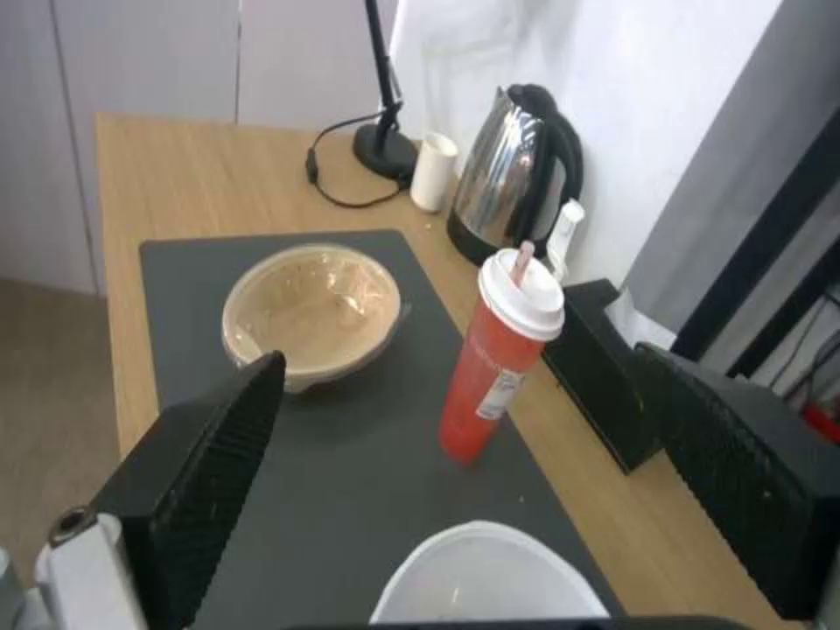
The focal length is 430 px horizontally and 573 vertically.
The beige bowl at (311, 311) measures 21.5 centimeters across.
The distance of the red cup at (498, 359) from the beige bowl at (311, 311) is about 24.5 centimeters.
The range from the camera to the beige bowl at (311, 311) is 53.1 centimeters.
